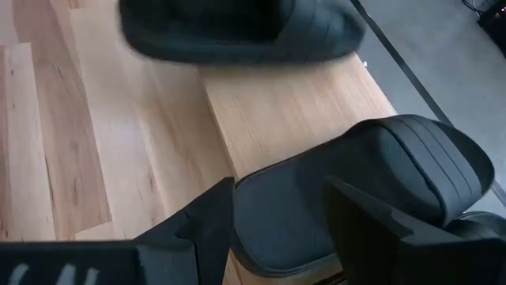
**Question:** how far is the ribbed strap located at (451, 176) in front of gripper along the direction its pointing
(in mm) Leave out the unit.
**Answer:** 78

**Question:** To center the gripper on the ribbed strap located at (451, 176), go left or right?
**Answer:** right

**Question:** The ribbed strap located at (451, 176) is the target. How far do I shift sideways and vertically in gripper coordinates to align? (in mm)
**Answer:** right by 137, down by 37

